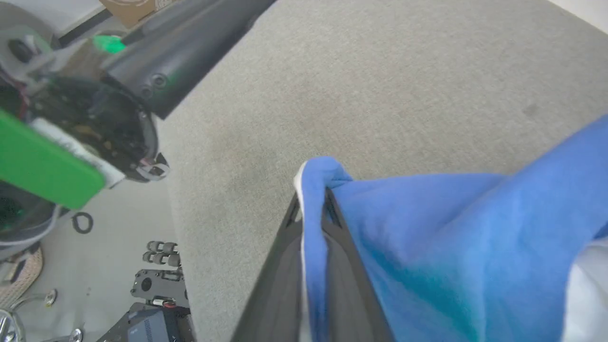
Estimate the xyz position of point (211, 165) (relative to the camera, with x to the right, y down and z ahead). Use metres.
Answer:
(-0.091, -0.005, 0.232)

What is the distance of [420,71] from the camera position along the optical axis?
209 mm

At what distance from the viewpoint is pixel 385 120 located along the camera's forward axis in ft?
0.646

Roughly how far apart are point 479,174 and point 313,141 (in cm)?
12.7

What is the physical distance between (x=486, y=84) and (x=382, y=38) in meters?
0.106

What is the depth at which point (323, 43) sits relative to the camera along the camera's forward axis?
0.835ft

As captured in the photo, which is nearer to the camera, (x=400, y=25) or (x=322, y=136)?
(x=322, y=136)

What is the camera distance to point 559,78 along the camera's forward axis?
0.586 feet

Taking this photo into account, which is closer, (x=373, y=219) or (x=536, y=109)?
(x=373, y=219)

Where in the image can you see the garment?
(427, 247)

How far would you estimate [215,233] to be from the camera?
0.658 ft

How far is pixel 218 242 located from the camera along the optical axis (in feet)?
0.644

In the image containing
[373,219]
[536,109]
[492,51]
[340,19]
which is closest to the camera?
[373,219]

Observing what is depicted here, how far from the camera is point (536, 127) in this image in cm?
16.6

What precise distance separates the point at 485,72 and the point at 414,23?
0.090 meters

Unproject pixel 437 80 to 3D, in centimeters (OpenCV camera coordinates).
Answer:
(11.6, -7.7, 20.1)

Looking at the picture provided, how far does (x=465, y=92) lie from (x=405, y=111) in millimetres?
51

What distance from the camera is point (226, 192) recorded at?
21.3 centimetres
